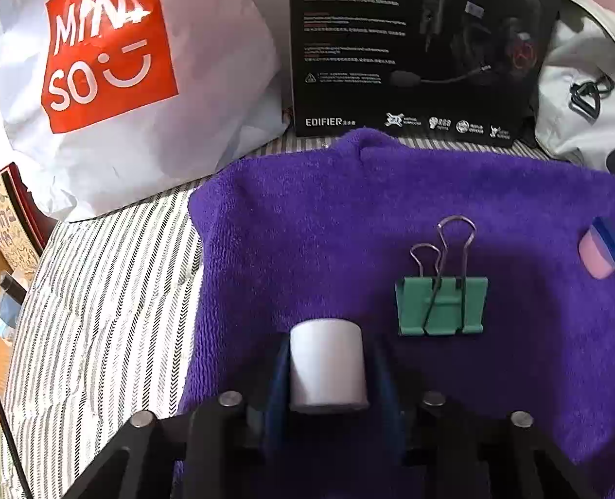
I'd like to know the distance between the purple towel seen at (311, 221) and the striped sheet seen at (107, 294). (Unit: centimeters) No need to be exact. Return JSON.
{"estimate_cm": 13}
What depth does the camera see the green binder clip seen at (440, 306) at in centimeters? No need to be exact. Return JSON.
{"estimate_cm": 12}
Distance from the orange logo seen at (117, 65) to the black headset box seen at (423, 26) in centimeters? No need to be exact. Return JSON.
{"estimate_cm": 19}
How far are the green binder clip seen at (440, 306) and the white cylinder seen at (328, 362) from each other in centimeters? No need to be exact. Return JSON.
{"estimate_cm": 6}
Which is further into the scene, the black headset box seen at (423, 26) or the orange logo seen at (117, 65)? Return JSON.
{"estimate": "black headset box"}
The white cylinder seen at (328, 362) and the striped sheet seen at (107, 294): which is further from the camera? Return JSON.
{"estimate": "striped sheet"}
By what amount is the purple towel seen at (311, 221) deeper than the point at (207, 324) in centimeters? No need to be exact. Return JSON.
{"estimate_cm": 5}
